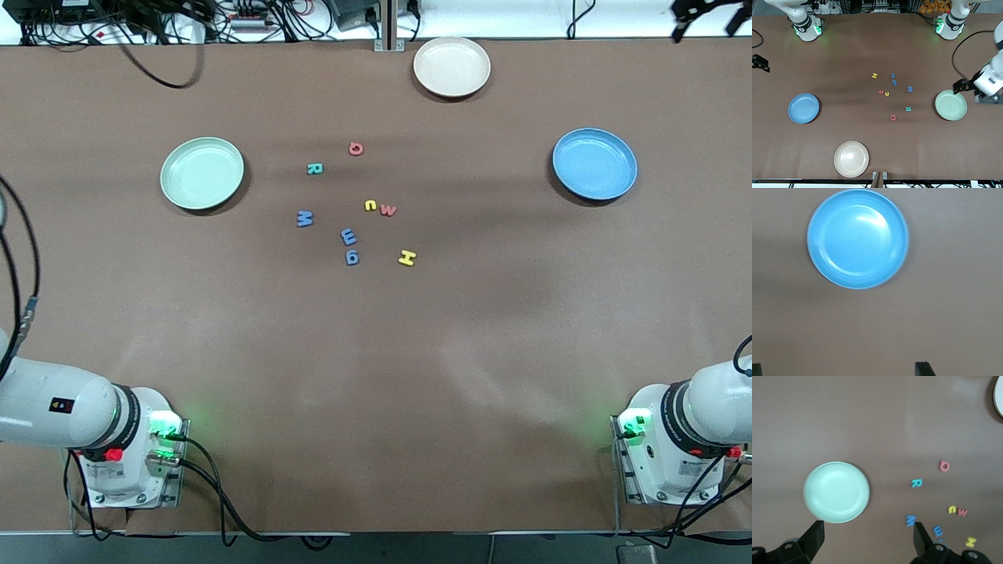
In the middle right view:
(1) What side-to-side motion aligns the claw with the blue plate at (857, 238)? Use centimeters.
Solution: 1.7 centimeters to the right
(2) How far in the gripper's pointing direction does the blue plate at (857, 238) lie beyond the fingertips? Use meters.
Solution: 0.398 meters
